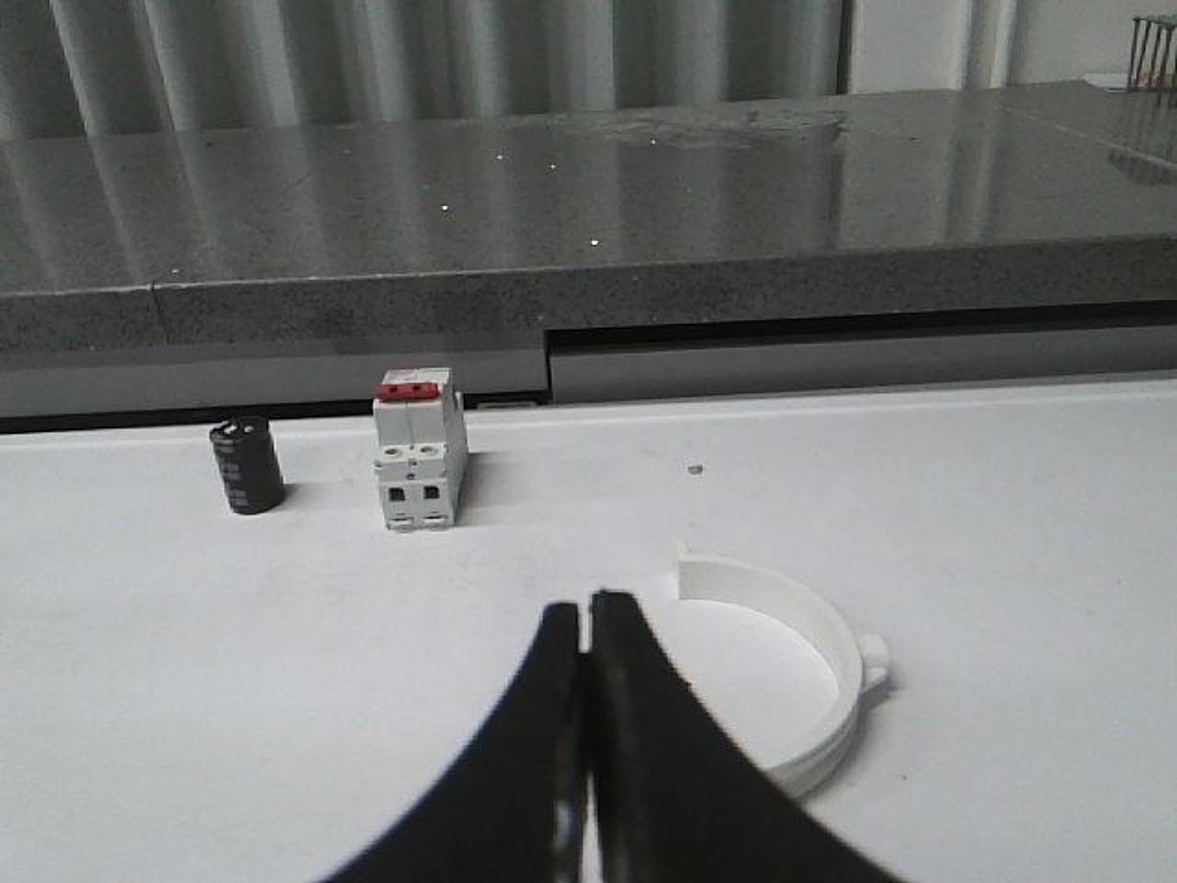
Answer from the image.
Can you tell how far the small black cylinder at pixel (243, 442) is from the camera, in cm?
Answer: About 47.4 centimeters from the camera.
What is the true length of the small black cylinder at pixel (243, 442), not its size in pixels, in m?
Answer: It measures roughly 0.053 meters.
